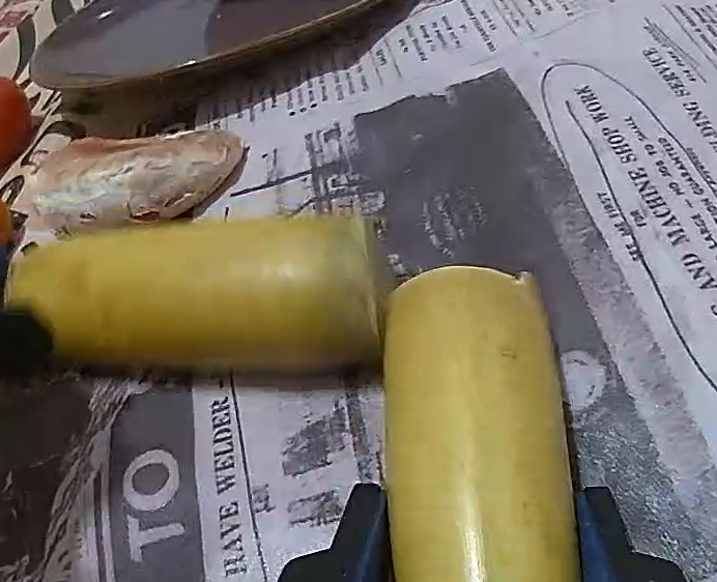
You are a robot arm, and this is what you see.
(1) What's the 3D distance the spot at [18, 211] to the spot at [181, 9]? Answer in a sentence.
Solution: Going straight from the spot at [18, 211] to the spot at [181, 9] covers 0.143 metres.
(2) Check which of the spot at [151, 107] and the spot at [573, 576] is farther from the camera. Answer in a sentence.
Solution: Of the spot at [151, 107] and the spot at [573, 576], the more distant from the viewpoint is the spot at [151, 107].
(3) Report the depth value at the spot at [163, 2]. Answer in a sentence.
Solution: The spot at [163, 2] has a depth from the camera of 0.324 metres.
